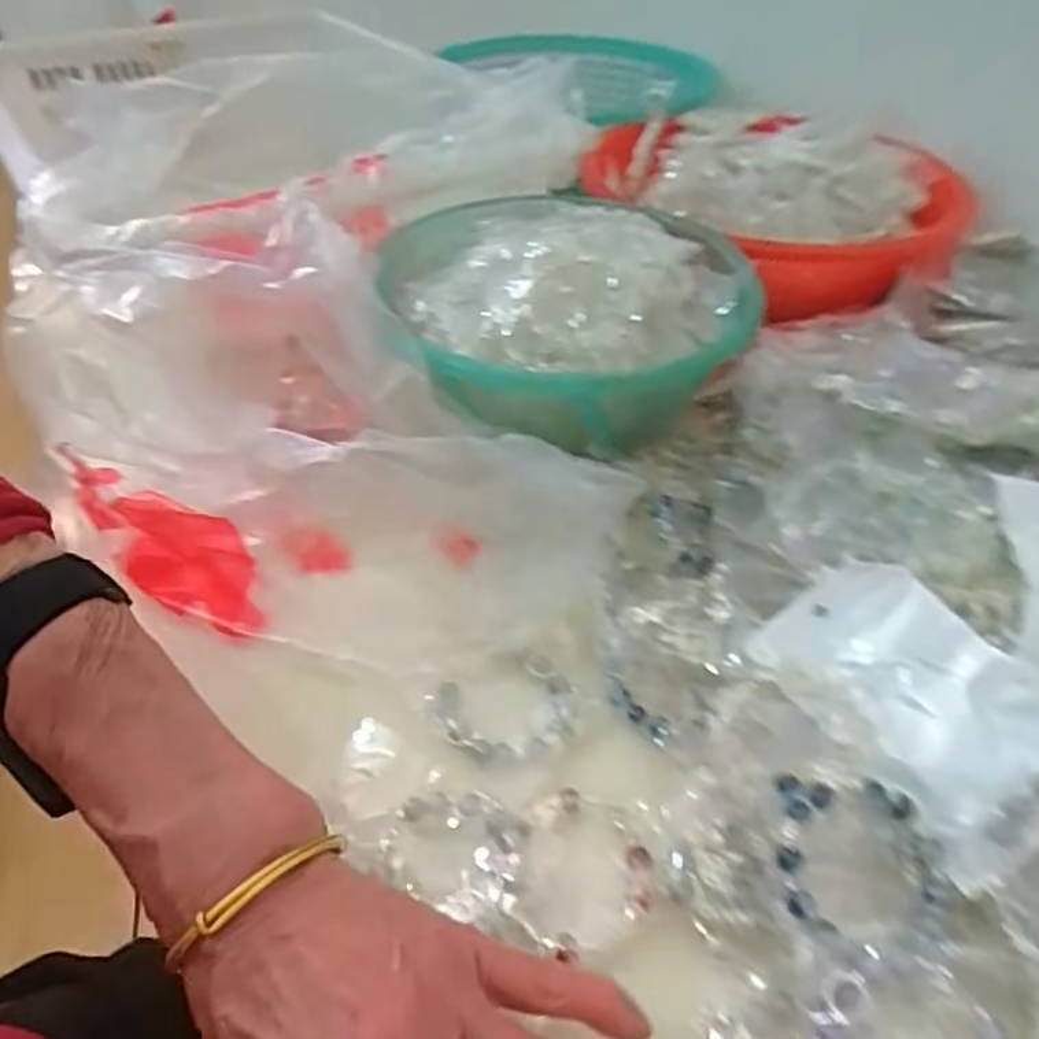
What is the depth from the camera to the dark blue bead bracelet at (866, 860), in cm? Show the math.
Edges: (872, 783), (873, 946)
Real size across the line of sight ≈ 5.9 cm
Size in pixels = √((873 - 872)² + (946 - 783)²) = 163 px
Focal length ≈ 760 px
Depth = focal length · real size / size in pixels = 760 · 5.9 / 163 = 27.5 cm
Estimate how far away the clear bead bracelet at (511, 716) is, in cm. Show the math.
Edges: (445, 737), (573, 687)
Real size across the line of sight ≈ 6.3 cm
Size in pixels = √((573 - 445)² + (737 - 687)²) = 137 px
Depth = focal length · real size / size in pixels = 760 · 6.3 / 137 = 34.9 cm
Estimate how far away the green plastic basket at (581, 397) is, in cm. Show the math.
Edges: (381, 244), (740, 354)
Real size across the line of sight ≈ 22.8 cm
Size in pixels = √((740 - 381)² + (354 - 244)²) = 375 px
Depth = focal length · real size / size in pixels = 760 · 22.8 / 375 = 46.2 cm
